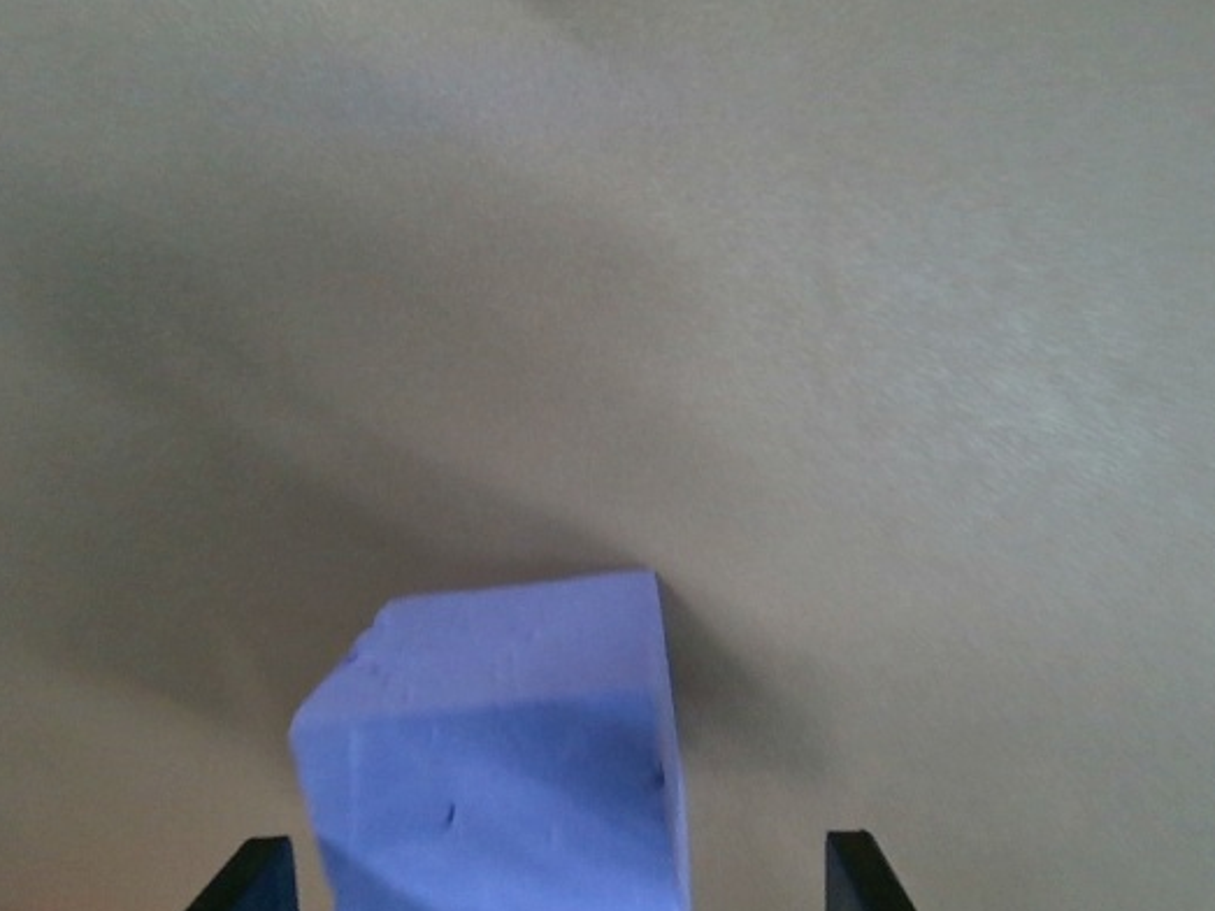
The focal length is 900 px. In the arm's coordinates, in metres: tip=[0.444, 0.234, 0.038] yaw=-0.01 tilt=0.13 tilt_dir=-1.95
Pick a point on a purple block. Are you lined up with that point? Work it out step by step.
Purple block: at (505, 807)
Where the gripper would land: (564, 846)
Gap right in the picture: about -0.007 m
Gap up in the picture: about 0.021 m
Picture right, in the arm's axes = (cos(yaw), sin(yaw)) = (cos(-0.01), sin(-0.01)) = (1.000, -0.010)
Picture up, in the arm's axes = (-sin(yaw), cos(yaw)) = (0.010, 1.000)
Move = gap right * picture right + gap up * picture up = -0.007 * (1.000, -0.010) + 0.021 * (0.010, 1.000) = (-0.007, 0.021) m
New position = tip + move = (0.444, 0.234) + (-0.007, 0.021) = (0.437, 0.255) m
Distance to move = sqrt((-0.007)^2 + 0.021^2) = 0.022 m
Lined up (within 0.02 m)? 0.022 >= 0.02, so no
